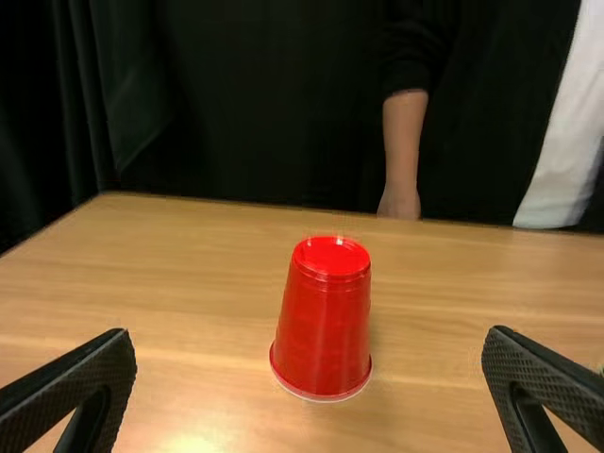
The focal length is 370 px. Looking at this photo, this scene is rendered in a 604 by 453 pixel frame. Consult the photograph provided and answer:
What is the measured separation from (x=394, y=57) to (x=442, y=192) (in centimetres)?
26.0

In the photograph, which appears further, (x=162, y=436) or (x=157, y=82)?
(x=157, y=82)

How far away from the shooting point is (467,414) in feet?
0.977

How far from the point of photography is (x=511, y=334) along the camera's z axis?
7.6cm

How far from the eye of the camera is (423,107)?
656mm

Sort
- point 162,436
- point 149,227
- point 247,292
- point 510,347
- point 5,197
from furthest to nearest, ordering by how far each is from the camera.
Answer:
1. point 5,197
2. point 149,227
3. point 247,292
4. point 162,436
5. point 510,347

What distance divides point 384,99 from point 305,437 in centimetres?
57.2

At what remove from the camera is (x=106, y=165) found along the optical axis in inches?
27.39

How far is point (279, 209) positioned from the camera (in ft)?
2.100

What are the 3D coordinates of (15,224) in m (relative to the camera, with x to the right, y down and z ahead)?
(-0.551, -0.001, 0.694)

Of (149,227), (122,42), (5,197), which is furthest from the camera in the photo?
(5,197)

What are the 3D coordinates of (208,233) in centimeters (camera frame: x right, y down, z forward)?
(-14.4, 1.3, 54.7)

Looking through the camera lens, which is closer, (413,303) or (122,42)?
(413,303)

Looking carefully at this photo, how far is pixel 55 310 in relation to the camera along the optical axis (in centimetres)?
37.4

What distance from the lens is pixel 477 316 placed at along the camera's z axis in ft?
1.352

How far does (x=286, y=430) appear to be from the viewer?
0.275 metres

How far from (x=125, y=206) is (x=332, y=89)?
1.362 feet

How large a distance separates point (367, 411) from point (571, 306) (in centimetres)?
31.5

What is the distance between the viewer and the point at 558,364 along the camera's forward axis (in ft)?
0.217

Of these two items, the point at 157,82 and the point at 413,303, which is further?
the point at 157,82

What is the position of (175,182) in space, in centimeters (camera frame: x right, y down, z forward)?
(-25.6, -8.3, 72.6)

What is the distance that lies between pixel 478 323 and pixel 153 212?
0.493 m

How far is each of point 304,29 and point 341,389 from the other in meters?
0.581
